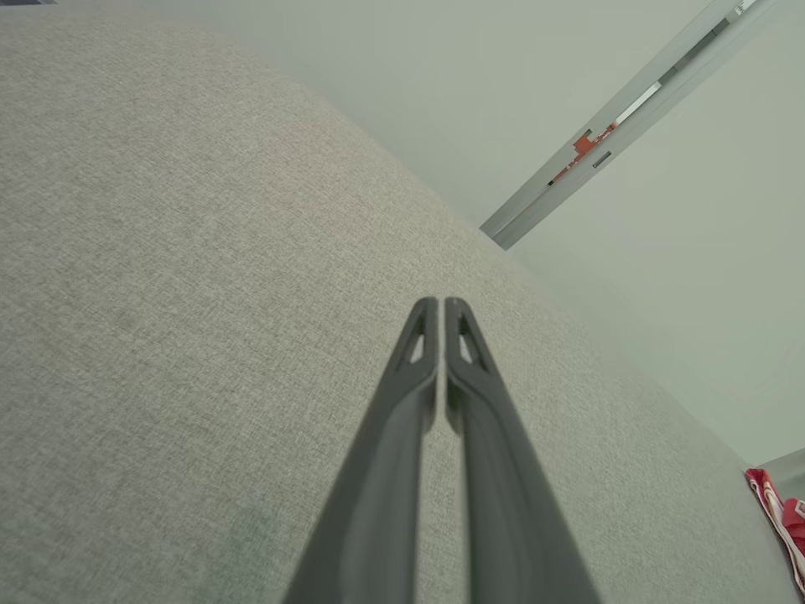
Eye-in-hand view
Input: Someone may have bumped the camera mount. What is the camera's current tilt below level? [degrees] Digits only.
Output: 40
